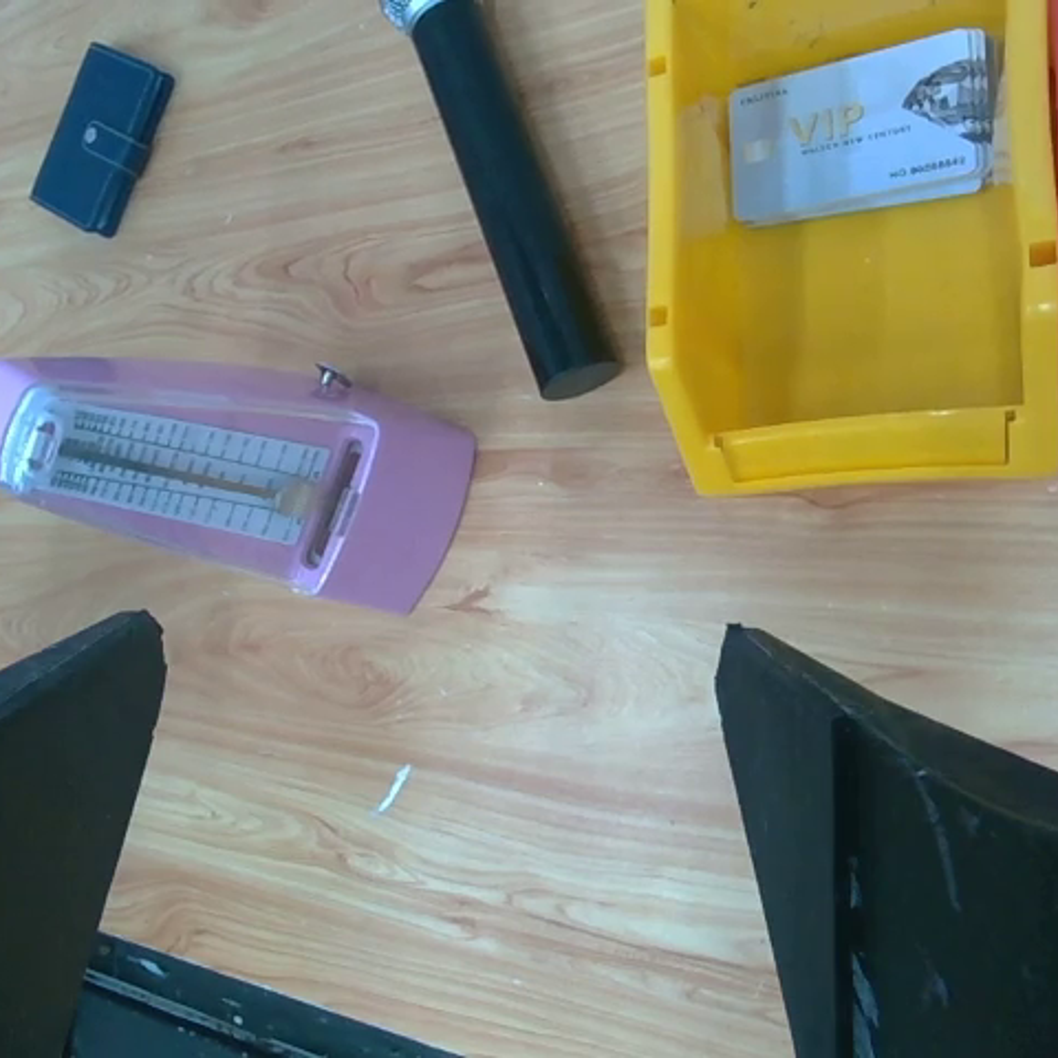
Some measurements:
What's the depth of the card holder @ (95, 159) in this frame? -> roughly 56.2 centimeters
Okay, and how long is the card holder @ (95, 159)? -> roughly 10.5 centimeters
